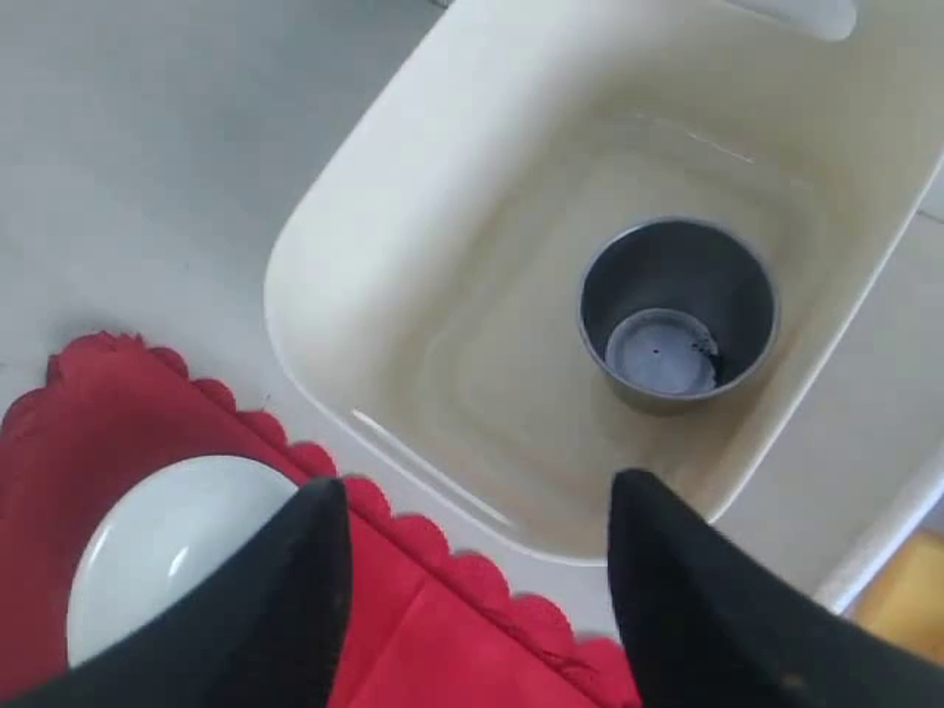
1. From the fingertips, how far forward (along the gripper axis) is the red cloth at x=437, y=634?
17 centimeters in the pointing direction.
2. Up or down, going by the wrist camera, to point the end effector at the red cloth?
It's down.
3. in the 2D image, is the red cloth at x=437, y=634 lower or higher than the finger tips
The red cloth at x=437, y=634 is lower in the 2D image.
